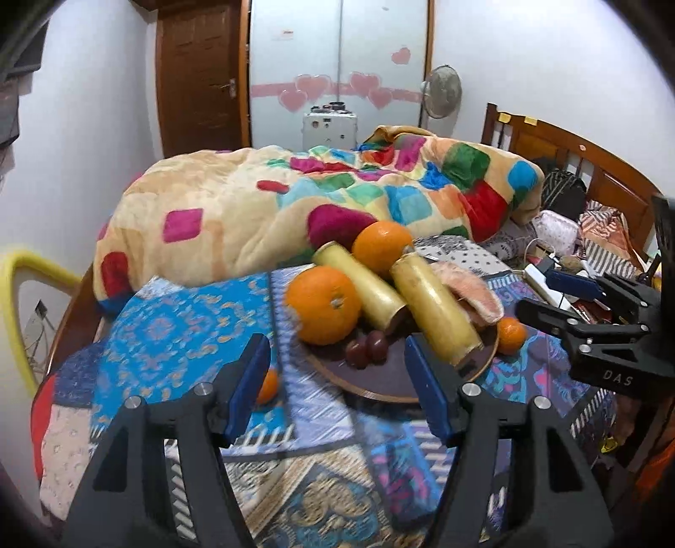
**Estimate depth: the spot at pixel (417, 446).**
0.15 meters.

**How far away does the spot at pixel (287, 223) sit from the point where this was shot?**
0.45 meters.

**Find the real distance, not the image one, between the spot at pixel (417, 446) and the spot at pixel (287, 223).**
0.40 meters.

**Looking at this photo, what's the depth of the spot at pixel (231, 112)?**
1.96 meters.

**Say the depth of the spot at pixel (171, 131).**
1.86 meters.

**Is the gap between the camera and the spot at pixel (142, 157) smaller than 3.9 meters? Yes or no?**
Yes.

